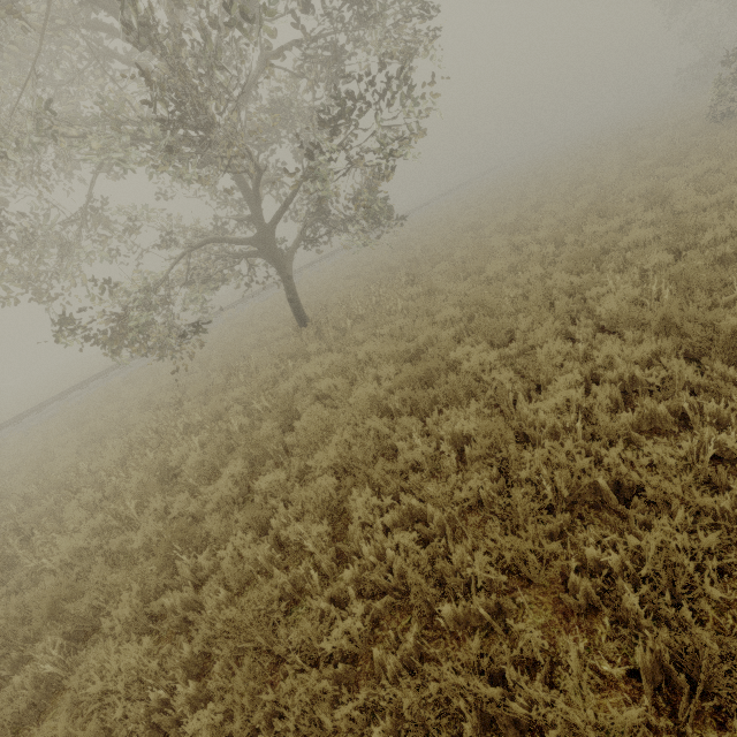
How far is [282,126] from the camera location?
1317 centimetres

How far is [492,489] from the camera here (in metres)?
4.07

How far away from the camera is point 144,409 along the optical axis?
12500 mm

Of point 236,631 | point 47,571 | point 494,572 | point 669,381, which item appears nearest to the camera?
point 494,572

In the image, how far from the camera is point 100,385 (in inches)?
798

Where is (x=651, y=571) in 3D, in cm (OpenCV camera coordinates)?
(199, 143, 260)

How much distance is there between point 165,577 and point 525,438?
5.24 meters

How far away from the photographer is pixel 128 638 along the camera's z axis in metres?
4.20

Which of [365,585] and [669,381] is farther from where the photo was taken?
[669,381]

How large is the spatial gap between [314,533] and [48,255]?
43.0ft

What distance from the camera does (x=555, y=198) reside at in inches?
609

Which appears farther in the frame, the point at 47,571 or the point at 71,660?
the point at 47,571

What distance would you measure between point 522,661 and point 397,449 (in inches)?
123

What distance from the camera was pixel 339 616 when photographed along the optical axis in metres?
3.36

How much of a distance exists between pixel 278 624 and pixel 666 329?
6.02 meters

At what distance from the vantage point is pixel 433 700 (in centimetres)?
266

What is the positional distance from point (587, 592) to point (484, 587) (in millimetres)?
856

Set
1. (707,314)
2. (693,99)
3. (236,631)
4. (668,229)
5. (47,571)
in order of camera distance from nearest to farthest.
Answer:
(236,631), (707,314), (47,571), (668,229), (693,99)

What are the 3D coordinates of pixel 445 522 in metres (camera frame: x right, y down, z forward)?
(0.77, 1.54, 3.70)

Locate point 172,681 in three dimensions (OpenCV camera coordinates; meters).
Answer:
(-1.91, 3.04, 3.58)

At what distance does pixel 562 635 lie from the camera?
2836 mm

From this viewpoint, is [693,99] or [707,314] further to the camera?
[693,99]

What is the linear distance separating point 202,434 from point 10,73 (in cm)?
1187
